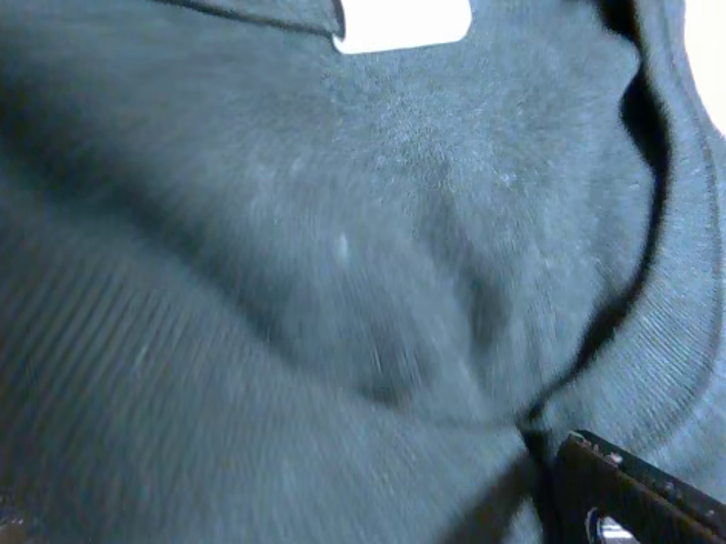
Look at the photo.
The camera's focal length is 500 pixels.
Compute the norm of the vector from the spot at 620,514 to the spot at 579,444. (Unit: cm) 1.3 cm
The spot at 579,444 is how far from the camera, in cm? 9.0 cm
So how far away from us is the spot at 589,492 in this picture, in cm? 8.7 cm
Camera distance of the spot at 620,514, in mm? 79 mm
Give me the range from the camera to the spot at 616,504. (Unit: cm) 8.0 cm
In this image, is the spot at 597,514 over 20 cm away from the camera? no
